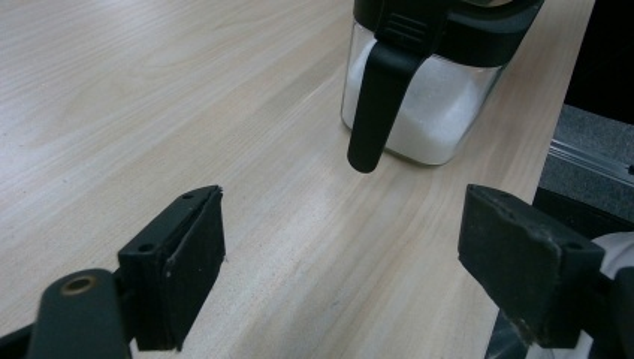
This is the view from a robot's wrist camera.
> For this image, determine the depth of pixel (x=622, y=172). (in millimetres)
1029
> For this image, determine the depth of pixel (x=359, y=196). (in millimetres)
173
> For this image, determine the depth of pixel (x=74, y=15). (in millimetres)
269
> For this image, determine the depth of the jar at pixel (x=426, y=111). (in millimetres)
159
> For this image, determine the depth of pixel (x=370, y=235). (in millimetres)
159
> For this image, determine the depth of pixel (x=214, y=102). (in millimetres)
212
